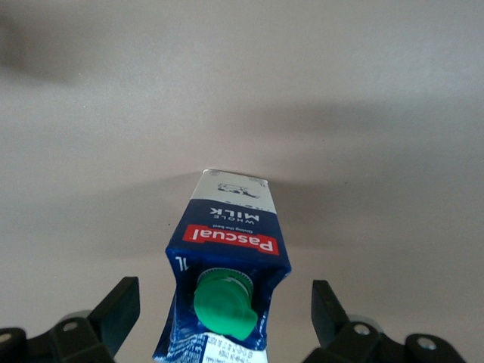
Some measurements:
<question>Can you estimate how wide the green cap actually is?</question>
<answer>1.2 inches</answer>
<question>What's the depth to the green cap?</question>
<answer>5.8 inches</answer>
